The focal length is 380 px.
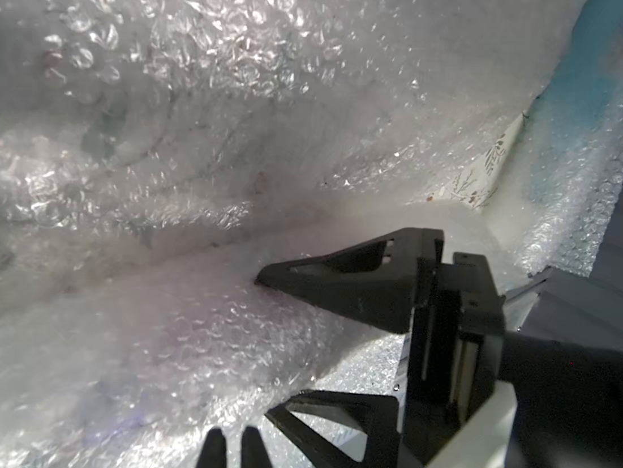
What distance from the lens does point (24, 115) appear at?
0.114 metres

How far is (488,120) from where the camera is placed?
1.174 ft

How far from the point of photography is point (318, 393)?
216 mm

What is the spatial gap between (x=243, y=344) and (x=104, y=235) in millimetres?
75

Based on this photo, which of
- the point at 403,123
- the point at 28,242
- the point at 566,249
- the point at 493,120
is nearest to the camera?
the point at 28,242

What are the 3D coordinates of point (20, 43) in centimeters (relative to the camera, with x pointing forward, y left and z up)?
(10.6, 9.4, 5.8)

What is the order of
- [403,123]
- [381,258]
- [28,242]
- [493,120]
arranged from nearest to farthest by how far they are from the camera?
1. [28,242]
2. [381,258]
3. [403,123]
4. [493,120]

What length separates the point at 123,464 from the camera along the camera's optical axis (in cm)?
12.6

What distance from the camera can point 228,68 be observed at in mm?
164

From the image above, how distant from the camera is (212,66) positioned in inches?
6.23

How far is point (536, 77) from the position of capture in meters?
0.382

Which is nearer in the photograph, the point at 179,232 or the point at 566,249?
the point at 179,232

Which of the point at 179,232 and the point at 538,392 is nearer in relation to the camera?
the point at 538,392

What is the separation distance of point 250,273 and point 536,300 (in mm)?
751

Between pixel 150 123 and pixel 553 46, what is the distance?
1.190 ft

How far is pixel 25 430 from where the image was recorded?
0.109 metres

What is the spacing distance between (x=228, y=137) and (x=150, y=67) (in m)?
0.049

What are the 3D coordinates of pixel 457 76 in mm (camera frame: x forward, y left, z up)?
(297, -98, 104)

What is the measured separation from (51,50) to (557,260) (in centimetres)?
45.7

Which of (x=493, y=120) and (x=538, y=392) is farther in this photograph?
(x=493, y=120)

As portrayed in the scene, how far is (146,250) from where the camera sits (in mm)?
171

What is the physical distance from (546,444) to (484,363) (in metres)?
0.034

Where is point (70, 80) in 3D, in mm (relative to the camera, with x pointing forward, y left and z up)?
(121, 86, 52)
